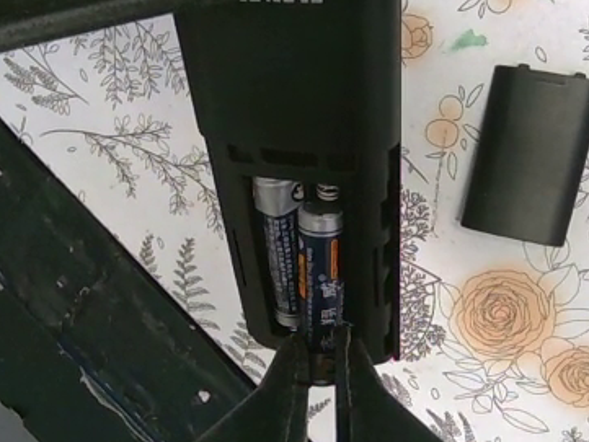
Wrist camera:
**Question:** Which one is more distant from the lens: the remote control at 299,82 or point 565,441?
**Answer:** point 565,441

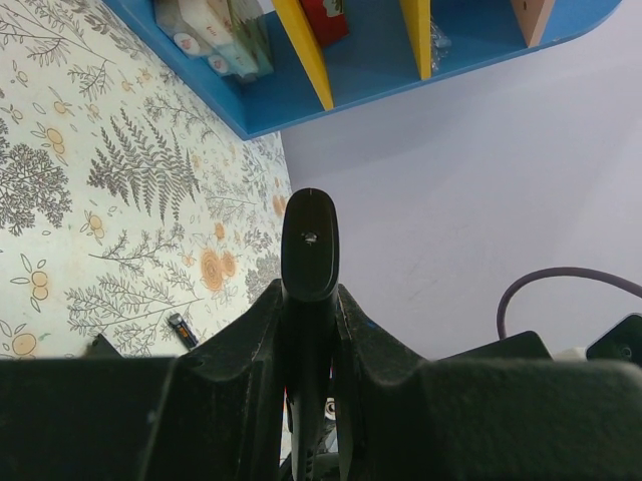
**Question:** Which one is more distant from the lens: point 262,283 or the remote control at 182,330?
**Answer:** point 262,283

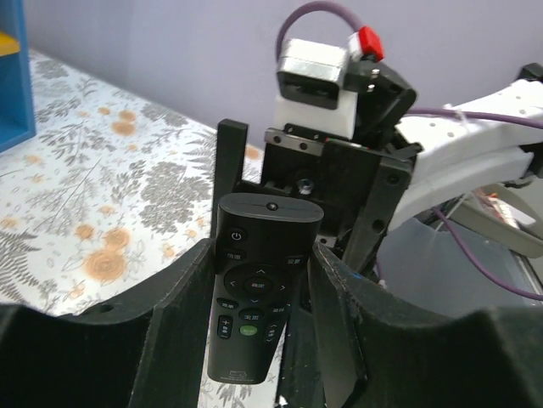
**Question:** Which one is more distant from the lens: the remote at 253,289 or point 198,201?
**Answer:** point 198,201

